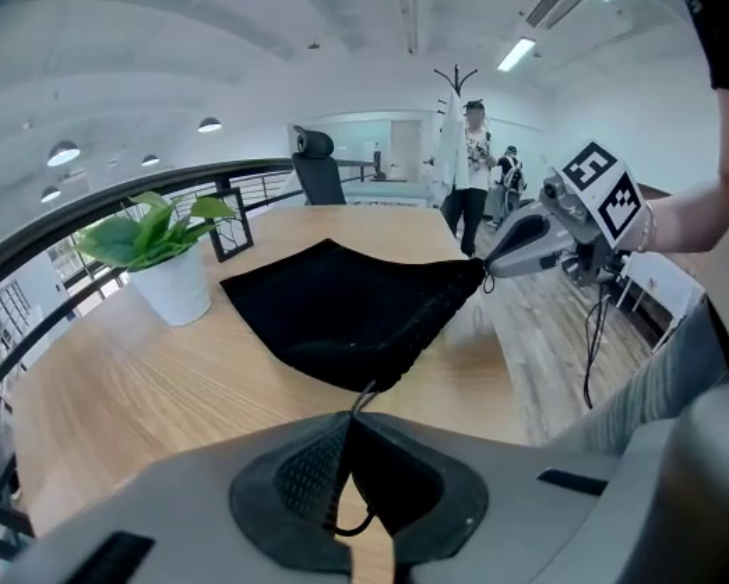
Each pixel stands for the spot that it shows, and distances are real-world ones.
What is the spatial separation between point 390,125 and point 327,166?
13.761 ft

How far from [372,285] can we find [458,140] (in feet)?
4.79

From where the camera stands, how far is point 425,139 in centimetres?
406.7

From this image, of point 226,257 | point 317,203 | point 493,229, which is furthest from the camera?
point 493,229

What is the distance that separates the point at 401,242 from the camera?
48.9 cm

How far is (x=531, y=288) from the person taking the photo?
6.010ft

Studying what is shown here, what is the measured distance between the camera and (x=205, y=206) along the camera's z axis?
262mm

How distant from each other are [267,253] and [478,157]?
220.1 cm

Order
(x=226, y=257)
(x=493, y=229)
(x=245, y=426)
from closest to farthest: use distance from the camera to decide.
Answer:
(x=245, y=426) < (x=226, y=257) < (x=493, y=229)

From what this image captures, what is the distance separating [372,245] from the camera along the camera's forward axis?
1.552ft

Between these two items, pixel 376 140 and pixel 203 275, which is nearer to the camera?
pixel 203 275

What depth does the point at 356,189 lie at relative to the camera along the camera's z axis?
1.73 m

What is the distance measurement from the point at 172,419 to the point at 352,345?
19.0 cm

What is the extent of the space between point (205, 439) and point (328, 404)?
0.11 m

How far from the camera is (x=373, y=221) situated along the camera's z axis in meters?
0.66

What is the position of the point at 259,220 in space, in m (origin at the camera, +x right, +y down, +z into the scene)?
(-0.416, -0.296, 0.770)

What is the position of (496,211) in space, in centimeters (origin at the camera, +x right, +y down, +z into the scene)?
(255.8, -158.4, 369.4)

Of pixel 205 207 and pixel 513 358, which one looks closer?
pixel 205 207

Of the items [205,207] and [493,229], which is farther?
[493,229]

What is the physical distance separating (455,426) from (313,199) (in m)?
1.10

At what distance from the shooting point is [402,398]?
0.538 ft

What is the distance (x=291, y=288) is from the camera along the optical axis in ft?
1.00

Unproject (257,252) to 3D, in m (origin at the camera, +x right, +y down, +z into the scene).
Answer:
(-0.250, -0.098, 0.459)
